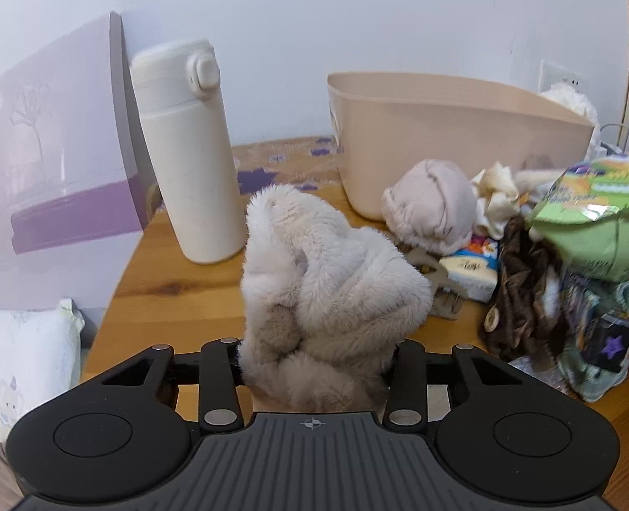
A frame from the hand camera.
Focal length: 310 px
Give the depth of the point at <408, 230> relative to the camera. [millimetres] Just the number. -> 210
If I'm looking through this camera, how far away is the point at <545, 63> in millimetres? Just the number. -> 426
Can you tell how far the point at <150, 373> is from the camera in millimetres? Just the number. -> 76
